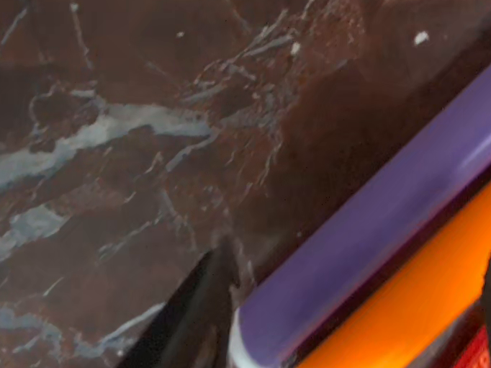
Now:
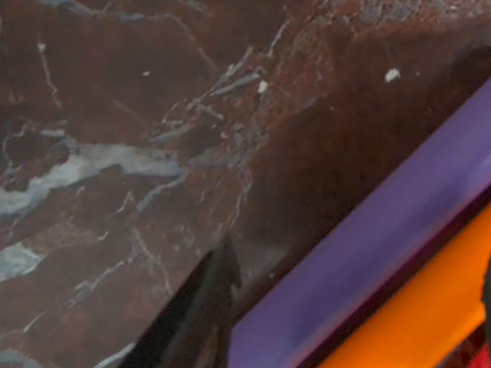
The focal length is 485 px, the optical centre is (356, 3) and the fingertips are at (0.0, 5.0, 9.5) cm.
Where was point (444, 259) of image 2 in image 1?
[469, 214]
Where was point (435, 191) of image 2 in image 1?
[462, 147]
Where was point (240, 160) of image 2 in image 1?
[271, 121]
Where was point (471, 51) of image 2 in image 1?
out of view
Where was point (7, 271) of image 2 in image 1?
[29, 234]
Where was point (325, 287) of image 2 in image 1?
[354, 241]
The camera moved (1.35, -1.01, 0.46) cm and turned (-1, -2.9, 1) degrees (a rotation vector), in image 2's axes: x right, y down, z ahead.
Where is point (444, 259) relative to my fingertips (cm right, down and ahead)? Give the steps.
Match in image 1: (469, 214)
Lens distortion: small
Without the rotation = (469, 214) rotated by (1, 2.9, -1) degrees = (498, 205)
Disparity in x = 498 - 444 = 54 px
Pixels from centre = 498 - 356 = 142 px
Depth = (focal length * move right - pixels from centre * move ahead) / disparity = (485 * 1.35 - 142 * 0.46) / 54 = (654.75 - 65.32) / 54 = 589.43 / 54 = 10.9 cm
Right of the camera: about 2.0 cm
Down from the camera: about 5.4 cm
From the fingertips = (right, down, depth) - fingertips = (2.0, 5.4, 10.9) - (0.0, 5.0, 9.5) = (2.0, 0.4, 1.4) cm
Would the fingertips close on that exact spot? maybe
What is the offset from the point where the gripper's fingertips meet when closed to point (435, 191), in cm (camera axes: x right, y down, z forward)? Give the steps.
Match in image 1: (462, 147)
Lens distortion: small
Without the rotation = (462, 147) rotated by (1, 2.9, -1) degrees = (490, 137)
Disparity in x = 490 - 435 = 55 px
Pixels from centre = 490 - 356 = 134 px
Depth = (focal length * move right - pixels from centre * move ahead) / disparity = (485 * 1.35 - 134 * 0.46) / 55 = (654.75 - 61.64) / 55 = 593.11 / 55 = 10.8 cm
Right of the camera: about 1.8 cm
Down from the camera: about 3.9 cm
From the fingertips = (right, down, depth) - fingertips = (1.8, 3.9, 10.8) - (0.0, 5.0, 9.5) = (1.8, -1.1, 1.3) cm
Would the fingertips close on that exact spot? no
